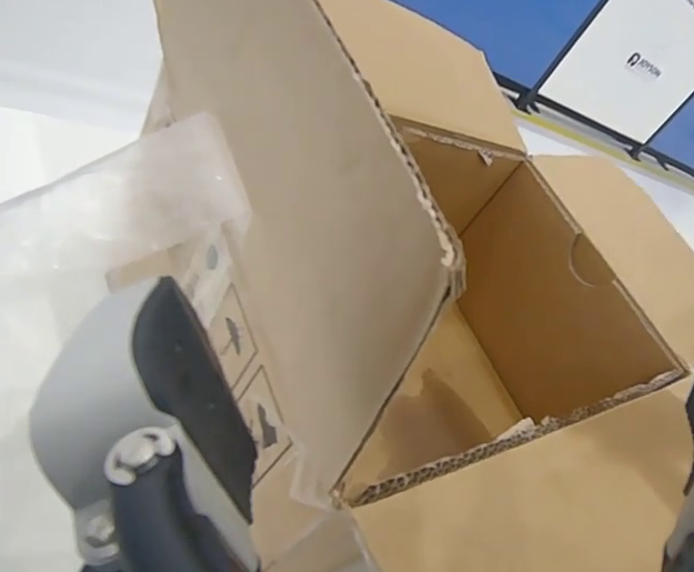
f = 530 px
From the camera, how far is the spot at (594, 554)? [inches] 7.2 in
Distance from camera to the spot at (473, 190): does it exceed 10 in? yes
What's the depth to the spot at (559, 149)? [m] 3.039 m
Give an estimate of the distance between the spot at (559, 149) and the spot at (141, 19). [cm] 226.6 cm
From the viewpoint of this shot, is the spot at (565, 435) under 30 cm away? yes
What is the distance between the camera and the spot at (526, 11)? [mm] 2720 mm
